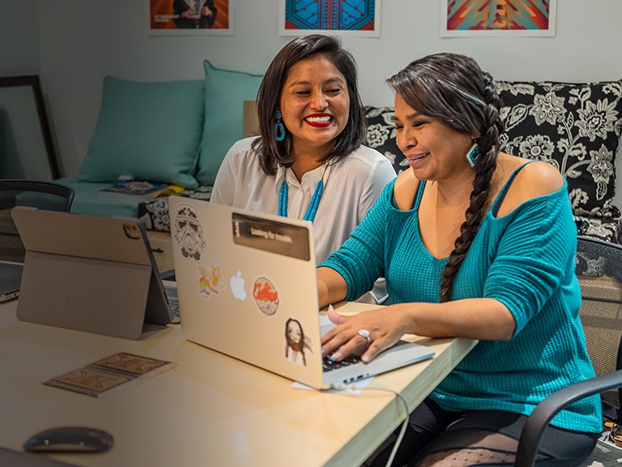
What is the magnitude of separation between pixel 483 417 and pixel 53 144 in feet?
12.4

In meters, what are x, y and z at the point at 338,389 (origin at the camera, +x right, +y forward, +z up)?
(0.04, 1.35, -0.24)

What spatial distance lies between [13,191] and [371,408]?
1.80 meters

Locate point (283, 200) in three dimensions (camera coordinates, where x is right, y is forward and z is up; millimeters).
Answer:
(-70, 2272, 85)

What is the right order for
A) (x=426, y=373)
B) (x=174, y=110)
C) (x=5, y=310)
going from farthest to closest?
(x=174, y=110) > (x=5, y=310) > (x=426, y=373)

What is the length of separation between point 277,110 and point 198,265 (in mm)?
867

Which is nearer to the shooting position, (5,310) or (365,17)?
(5,310)

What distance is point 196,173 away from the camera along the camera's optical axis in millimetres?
4279

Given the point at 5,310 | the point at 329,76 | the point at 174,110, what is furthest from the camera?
the point at 174,110

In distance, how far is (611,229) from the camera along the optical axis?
3.32 m

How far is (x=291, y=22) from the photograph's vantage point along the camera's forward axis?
164 inches

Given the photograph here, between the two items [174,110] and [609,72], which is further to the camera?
[174,110]

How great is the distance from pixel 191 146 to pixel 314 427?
3.16 m

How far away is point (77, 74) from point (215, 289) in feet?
11.9

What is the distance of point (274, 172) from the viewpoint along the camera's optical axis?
7.56 feet

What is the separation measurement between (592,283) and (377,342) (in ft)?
2.44

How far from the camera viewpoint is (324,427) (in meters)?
1.22

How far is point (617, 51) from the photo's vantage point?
11.8 feet

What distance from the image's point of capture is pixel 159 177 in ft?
14.0

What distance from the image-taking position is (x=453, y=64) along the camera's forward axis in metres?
1.70

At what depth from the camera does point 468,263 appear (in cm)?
170

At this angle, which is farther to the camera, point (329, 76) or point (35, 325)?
point (329, 76)

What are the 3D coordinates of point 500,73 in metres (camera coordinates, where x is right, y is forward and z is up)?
(0.81, 3.80, 0.68)
